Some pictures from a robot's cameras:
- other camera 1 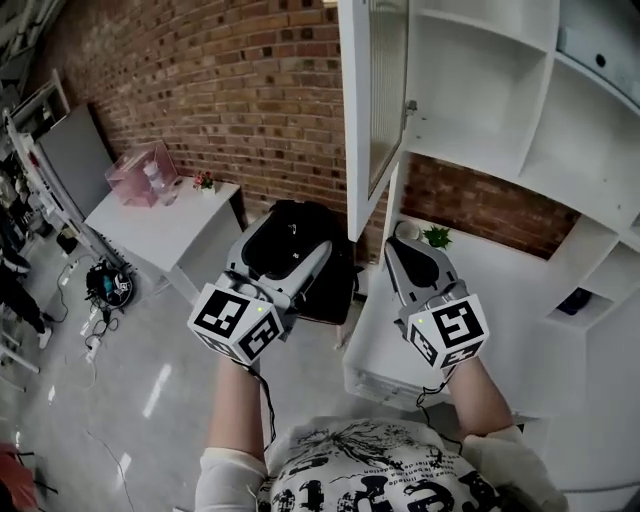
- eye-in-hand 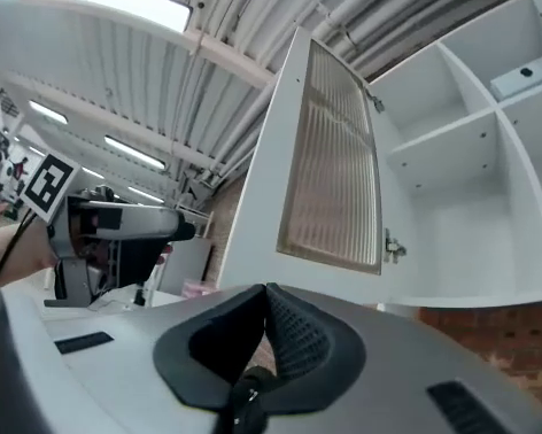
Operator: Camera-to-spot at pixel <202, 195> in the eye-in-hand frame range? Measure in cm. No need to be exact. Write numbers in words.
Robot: Three hundred ninety-two centimetres
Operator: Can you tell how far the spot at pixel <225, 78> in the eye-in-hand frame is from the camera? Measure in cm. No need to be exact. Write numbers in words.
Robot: One hundred forty-eight centimetres
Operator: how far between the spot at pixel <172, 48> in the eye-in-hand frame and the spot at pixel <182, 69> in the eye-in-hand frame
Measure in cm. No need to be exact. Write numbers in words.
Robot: Twenty-seven centimetres
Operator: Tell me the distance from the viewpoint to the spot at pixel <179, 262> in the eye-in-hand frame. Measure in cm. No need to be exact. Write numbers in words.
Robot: Two hundred thirty-one centimetres
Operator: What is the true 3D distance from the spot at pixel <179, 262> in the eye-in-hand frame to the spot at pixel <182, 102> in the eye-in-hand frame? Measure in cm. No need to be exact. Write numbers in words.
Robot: Two hundred twenty-four centimetres
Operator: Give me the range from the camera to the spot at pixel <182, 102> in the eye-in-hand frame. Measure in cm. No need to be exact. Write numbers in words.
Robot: One hundred eighty-seven centimetres
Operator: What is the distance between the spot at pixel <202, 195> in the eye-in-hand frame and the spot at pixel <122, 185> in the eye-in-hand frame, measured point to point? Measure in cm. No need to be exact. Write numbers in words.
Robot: Two hundred twenty-six centimetres
